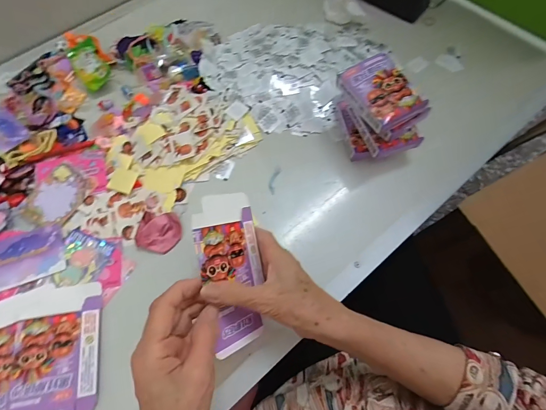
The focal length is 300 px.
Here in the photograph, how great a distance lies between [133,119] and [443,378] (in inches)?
19.48

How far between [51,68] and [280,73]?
36.7cm

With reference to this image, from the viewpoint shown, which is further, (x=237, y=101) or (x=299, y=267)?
(x=237, y=101)

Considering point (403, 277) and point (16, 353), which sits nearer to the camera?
point (16, 353)

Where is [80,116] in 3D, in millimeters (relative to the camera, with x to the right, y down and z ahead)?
(-290, -134, 457)

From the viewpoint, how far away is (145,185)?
16.07 inches

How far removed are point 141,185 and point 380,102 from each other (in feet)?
1.054

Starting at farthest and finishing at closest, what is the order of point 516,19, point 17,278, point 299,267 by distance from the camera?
point 516,19
point 17,278
point 299,267

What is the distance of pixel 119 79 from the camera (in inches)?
18.83

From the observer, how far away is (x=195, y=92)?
44.9 centimetres

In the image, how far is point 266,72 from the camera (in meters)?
0.452

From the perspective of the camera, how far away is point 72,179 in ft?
1.321

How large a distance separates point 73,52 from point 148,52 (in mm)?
109

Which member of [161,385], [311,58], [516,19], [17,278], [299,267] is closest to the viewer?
[161,385]

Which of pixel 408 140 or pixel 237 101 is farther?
pixel 237 101

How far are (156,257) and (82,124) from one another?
0.239 meters

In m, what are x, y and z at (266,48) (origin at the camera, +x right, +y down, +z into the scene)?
(-0.010, -0.245, 0.473)

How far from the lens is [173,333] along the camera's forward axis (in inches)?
10.38

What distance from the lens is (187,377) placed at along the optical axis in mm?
223

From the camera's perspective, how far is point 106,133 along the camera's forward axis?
443 millimetres

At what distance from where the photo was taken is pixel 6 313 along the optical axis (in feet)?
1.125

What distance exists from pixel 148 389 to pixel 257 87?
388mm

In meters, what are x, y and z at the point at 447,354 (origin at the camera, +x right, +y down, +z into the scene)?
(0.167, 0.143, 0.289)
